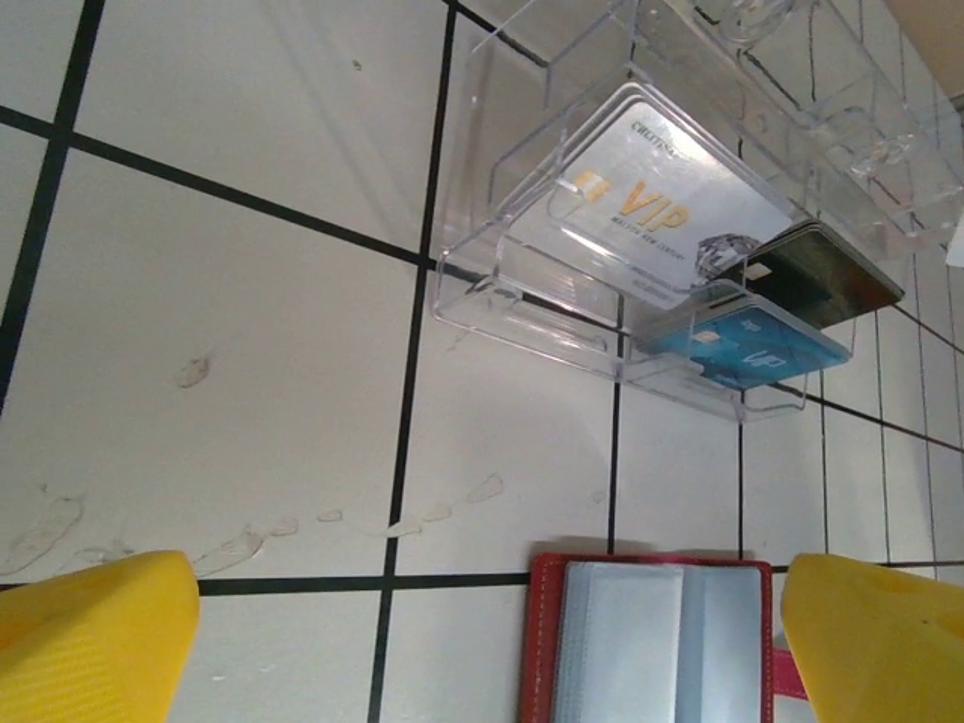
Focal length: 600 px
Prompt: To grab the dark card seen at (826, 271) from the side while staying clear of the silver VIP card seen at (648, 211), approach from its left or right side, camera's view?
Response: right

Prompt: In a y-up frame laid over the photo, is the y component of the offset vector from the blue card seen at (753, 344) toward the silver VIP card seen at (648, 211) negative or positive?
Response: positive

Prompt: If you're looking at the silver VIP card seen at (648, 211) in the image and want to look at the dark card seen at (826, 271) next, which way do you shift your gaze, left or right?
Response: right

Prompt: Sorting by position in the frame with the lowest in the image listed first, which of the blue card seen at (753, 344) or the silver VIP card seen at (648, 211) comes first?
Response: the blue card

